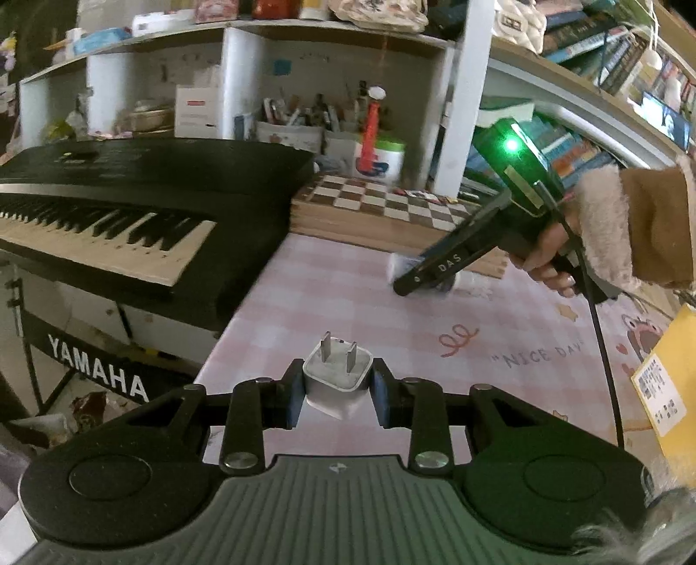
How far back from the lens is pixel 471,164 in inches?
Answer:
21 in.
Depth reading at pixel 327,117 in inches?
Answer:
24 in.
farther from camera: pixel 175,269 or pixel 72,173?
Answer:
Pixel 72,173.
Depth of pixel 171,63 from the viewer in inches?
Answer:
26 in.
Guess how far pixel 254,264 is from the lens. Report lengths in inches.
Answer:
13 in.
